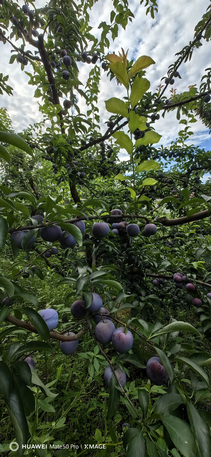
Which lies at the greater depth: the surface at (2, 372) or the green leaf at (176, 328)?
The more distant is the green leaf at (176, 328).

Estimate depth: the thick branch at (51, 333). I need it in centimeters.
The depth is 38.9 cm.

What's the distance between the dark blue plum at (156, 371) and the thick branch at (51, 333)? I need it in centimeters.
Roughly 21.9 cm in a straight line.

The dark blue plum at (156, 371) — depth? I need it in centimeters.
Around 41.0 cm.

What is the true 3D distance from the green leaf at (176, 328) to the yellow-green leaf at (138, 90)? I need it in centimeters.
Approximately 42.5 cm.

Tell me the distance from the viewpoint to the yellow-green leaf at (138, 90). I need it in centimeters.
Somewhere near 37.2 cm.

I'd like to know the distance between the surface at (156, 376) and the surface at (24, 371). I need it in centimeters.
It's about 25.2 cm.

